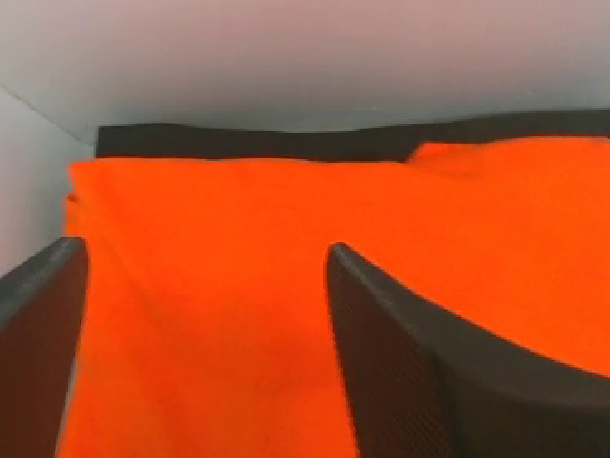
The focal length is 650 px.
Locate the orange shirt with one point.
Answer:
[353, 213]

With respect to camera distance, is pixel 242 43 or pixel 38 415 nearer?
pixel 38 415

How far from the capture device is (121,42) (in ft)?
0.780

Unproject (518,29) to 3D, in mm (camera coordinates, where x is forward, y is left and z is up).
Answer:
(223, -70, 67)

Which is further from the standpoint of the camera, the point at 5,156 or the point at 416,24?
the point at 5,156

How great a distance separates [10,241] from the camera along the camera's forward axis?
0.905 feet

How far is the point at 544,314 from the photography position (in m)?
0.242

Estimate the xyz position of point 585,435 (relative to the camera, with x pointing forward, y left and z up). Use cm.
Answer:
(5.0, -2.0, -1.4)

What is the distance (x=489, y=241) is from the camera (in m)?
0.245

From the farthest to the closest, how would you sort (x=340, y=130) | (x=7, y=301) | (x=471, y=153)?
(x=340, y=130)
(x=471, y=153)
(x=7, y=301)

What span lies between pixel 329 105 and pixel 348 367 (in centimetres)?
17.7

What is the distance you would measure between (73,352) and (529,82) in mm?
200

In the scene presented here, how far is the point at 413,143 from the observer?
0.286 metres

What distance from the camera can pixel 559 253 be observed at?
25.0 centimetres

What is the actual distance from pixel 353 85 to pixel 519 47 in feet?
0.209

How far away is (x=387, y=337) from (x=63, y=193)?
0.254m

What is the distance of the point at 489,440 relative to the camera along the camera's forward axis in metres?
0.066

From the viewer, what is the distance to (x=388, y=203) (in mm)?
244
